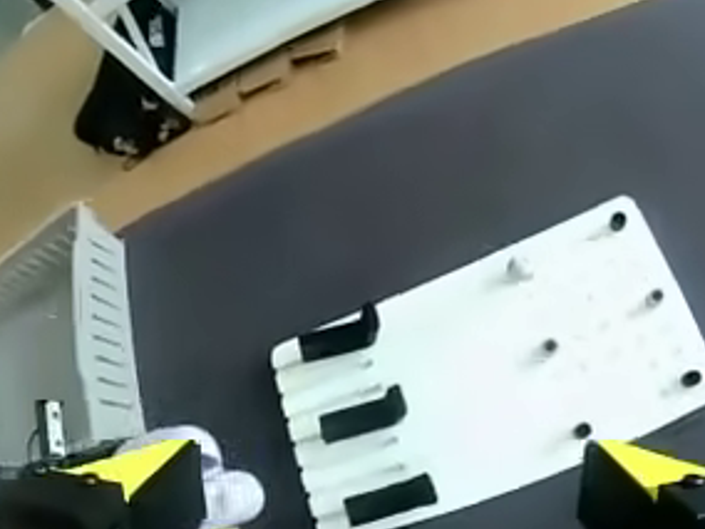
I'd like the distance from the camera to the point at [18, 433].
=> around 20.7 inches
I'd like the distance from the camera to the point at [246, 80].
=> around 62.6 inches
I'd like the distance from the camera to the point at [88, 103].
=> around 69.3 inches
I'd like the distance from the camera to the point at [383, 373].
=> around 14.6 inches
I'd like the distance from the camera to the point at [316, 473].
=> around 14.4 inches
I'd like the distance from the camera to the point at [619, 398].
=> around 11.9 inches
